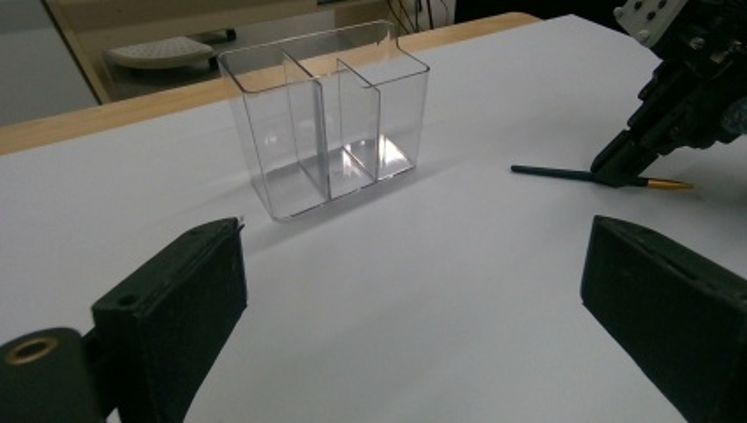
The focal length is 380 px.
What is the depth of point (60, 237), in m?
0.26
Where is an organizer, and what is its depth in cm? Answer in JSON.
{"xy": [328, 87], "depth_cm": 22.5}
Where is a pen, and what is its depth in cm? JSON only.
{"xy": [580, 175], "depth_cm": 31.2}
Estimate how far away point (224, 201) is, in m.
0.29
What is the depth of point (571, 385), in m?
0.20
